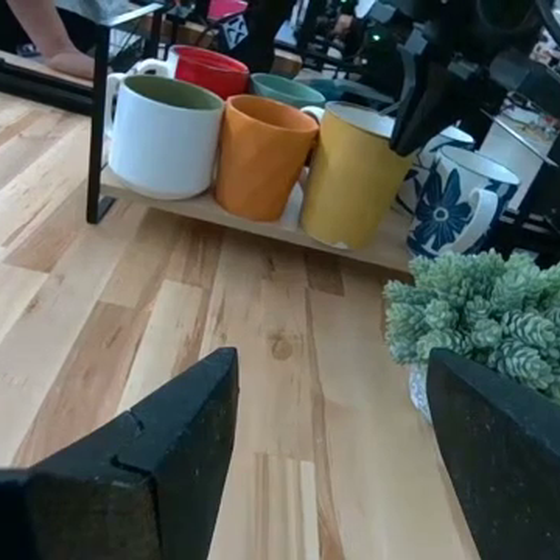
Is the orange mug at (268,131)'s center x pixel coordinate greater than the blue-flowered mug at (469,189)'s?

no

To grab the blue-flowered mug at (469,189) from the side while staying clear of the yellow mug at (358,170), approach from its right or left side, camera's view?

right

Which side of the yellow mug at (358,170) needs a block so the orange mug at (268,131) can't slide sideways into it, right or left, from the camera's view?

left

